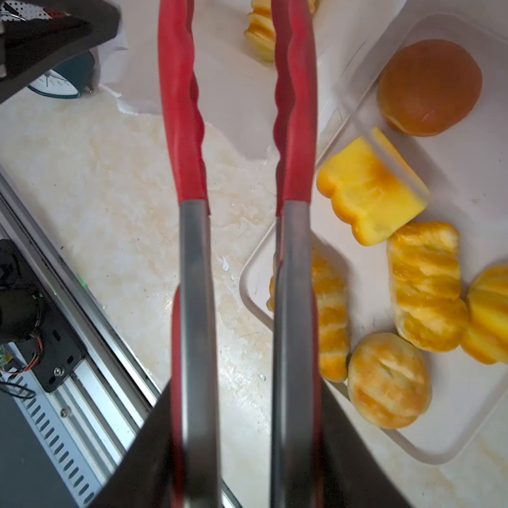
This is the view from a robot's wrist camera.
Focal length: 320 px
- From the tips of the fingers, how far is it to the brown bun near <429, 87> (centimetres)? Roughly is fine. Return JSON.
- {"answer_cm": 33}
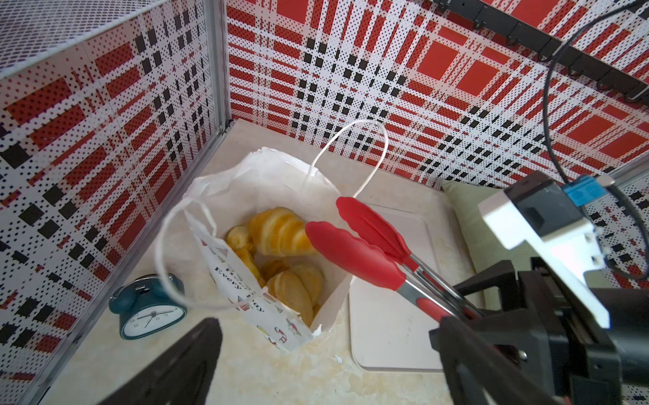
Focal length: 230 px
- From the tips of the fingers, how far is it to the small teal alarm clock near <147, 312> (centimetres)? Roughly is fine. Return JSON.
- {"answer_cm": 38}
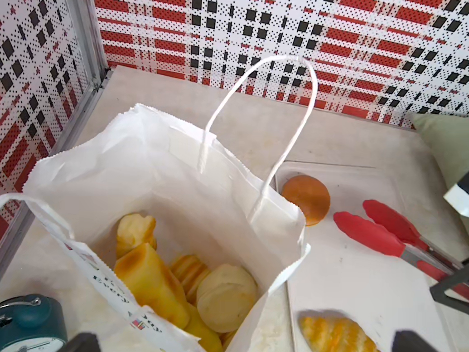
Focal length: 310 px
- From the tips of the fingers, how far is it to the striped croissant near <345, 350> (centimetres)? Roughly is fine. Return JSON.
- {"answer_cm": 39}
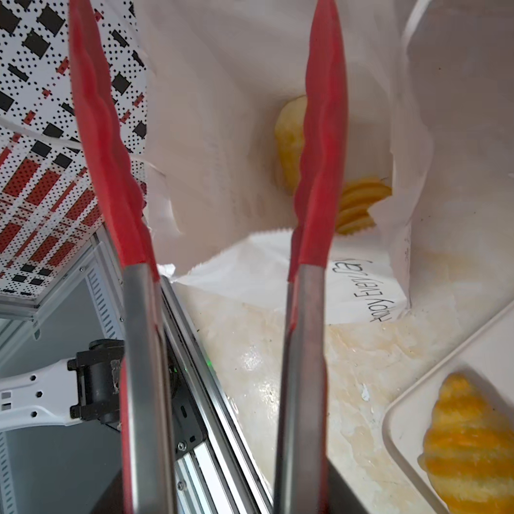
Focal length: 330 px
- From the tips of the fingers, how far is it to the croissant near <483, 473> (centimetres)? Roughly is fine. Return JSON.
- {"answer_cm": 27}
